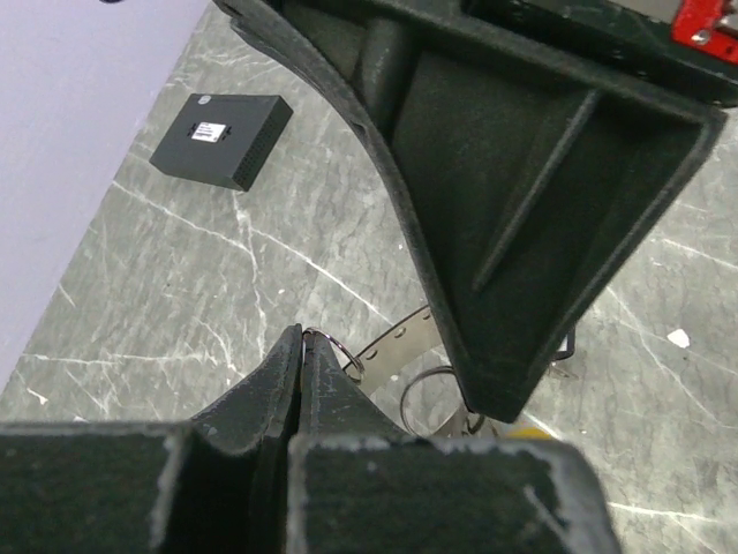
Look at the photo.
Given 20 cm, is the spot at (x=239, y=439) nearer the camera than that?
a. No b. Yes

b

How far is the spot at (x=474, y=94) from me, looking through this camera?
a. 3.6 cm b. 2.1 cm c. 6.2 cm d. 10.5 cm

d

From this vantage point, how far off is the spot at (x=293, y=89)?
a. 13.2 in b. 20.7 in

b

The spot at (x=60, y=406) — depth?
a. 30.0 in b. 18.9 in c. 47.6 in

b

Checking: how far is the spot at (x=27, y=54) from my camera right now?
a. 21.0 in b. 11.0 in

a

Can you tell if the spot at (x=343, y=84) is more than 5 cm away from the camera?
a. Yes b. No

a

